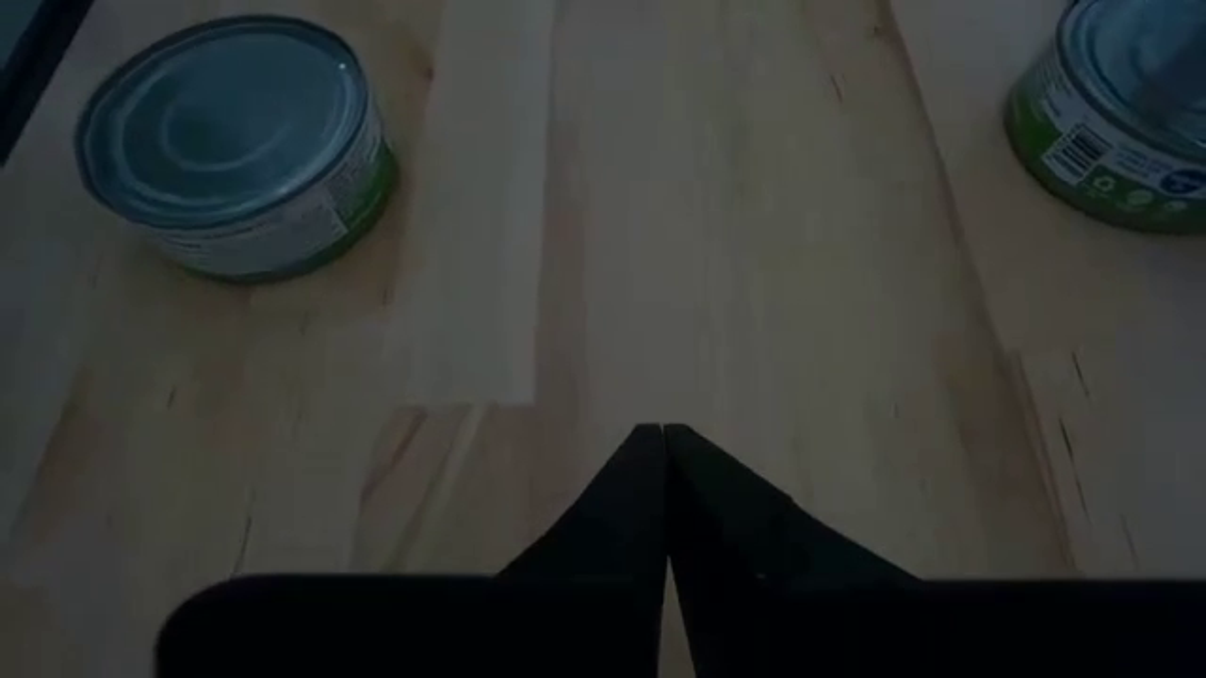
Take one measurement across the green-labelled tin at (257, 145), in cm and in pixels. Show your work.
True size: about 7.8 cm
Edges: (106, 203), (371, 103)
Size in pixels = sqrt((371 - 106)^2 + (203 - 103)^2) = 283 px
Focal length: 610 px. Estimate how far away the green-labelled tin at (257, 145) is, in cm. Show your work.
Distance from the camera = focal length * true size / size in pixels = 610 * 7.8 / 283 = 16.8 cm
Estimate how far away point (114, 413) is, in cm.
17.5
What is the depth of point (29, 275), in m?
0.196
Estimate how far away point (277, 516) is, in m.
0.161
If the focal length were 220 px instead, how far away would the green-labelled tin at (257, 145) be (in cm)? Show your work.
Distance from the camera = focal length * true size / size in pixels = 220 * 7.8 / 283 = 6.1 cm
